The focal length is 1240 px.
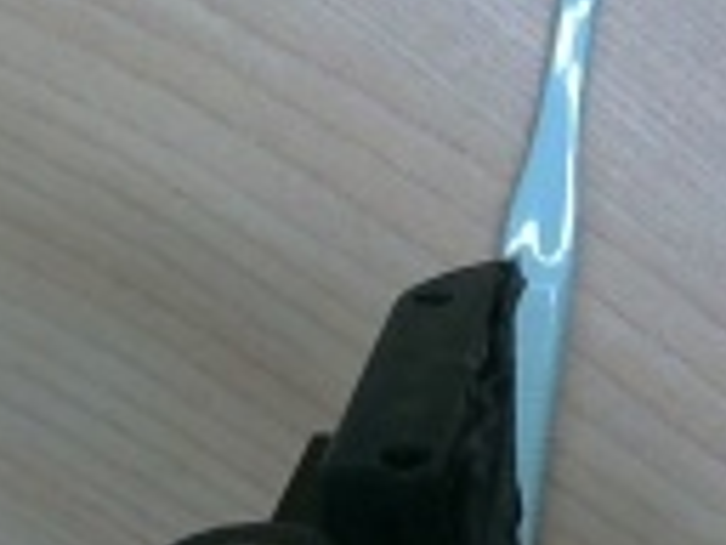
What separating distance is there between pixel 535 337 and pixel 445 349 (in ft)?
0.380

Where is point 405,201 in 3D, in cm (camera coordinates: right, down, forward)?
(0.8, -1.2, 20.4)

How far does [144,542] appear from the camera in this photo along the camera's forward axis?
210 millimetres

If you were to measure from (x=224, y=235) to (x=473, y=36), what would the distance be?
52mm

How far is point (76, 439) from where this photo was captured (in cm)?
21.0

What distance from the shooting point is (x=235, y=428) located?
0.208m

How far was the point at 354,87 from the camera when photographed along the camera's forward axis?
0.670 feet

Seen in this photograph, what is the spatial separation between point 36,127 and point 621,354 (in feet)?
0.329

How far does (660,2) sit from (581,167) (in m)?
0.030

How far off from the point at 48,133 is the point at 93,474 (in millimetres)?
55

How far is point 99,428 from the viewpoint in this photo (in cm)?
21.0

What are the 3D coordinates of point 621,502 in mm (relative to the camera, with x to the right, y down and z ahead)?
(44, 39, 204)

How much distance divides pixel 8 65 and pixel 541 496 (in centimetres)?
11.0

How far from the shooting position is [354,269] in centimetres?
20.6

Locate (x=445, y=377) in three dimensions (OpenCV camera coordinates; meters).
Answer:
(0.006, 0.007, 0.085)

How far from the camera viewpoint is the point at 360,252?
8.09 inches

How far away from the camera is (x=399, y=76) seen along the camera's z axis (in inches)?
8.01

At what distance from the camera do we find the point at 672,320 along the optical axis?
0.202 meters
